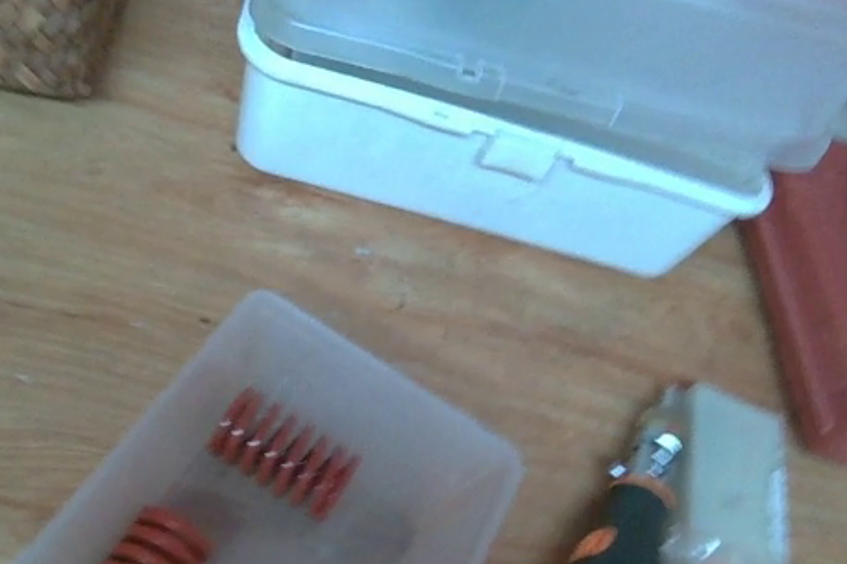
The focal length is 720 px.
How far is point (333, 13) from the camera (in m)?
0.292
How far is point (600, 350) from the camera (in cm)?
36.9
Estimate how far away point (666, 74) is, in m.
0.298
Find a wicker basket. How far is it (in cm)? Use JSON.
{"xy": [2, 17], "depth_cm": 30.3}
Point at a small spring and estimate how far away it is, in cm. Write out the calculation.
Location: (294, 461)
Opposite edges: (224, 413), (341, 491)
Apparent size = √((341 − 224)² + (491 − 413)²) = 141 px
Real size ≈ 5.2 cm
Depth = focal length × real size / apparent size = 720 × 5.2 / 141 = 26.6 cm
